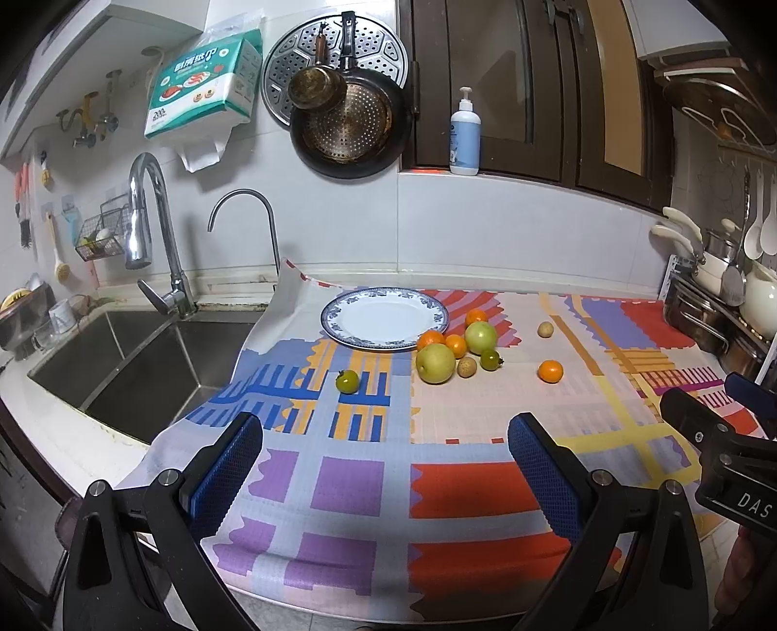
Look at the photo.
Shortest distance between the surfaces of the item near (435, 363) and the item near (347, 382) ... 7.4 centimeters
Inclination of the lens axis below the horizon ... 27 deg
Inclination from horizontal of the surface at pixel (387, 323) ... 1 deg
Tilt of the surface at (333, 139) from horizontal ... 85 deg
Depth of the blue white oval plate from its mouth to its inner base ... 1.3 centimeters
